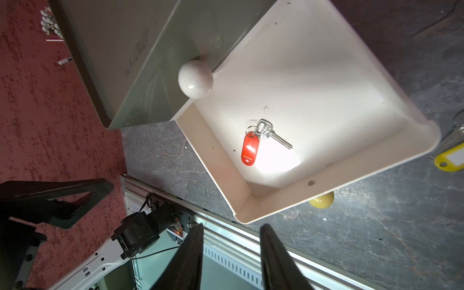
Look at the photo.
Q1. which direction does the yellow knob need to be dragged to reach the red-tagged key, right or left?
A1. left

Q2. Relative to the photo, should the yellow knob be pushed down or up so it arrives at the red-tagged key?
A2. up

